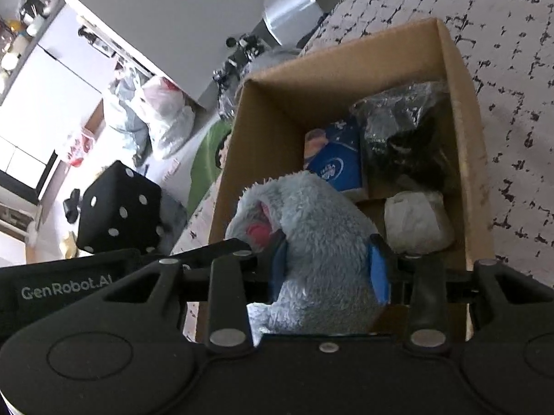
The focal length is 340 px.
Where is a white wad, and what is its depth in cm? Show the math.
Location: (418, 221)
Edge pixels: (385, 226), (449, 219)
Span in the image = √((449 - 385)² + (226 - 219)²) = 64 px
Physical span ≈ 4.3 cm
Distance = focal length · physical span / span in the image = 340 · 4.3 / 64 = 22.8 cm
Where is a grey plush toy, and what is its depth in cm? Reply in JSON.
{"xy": [320, 221], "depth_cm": 13.1}
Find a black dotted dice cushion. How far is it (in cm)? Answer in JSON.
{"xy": [121, 208], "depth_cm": 96.7}
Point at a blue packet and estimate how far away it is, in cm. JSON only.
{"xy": [335, 158], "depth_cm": 26.1}
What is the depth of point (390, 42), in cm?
20.8
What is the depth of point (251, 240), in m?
0.147
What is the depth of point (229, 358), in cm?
5.0
